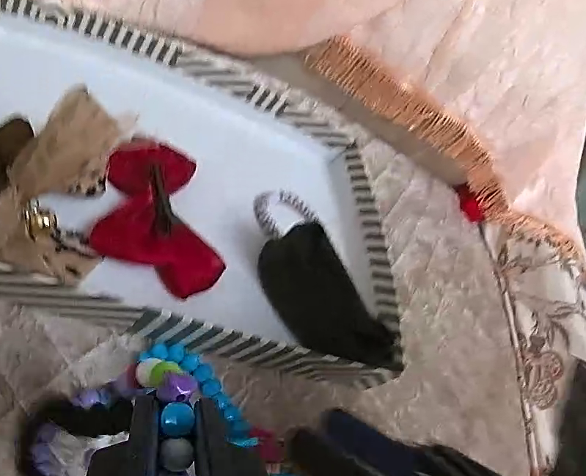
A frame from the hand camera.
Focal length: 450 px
Depth-wise, of the black pouch located at (x=318, y=280) and the leopard-print bow located at (x=39, y=192), the nearer is the leopard-print bow.
The depth of the surface at (x=259, y=391) is 25.3 centimeters.
The black scrunchie located at (x=69, y=419) and the black pouch located at (x=318, y=280) are 16.0 centimeters apart.
Of the red bow located at (x=157, y=225) and the black scrunchie located at (x=69, y=419), the one in front from the camera's view is the black scrunchie.
Relative to the camera, the surface at (x=476, y=18) sits at a depth of 44.8 centimeters.
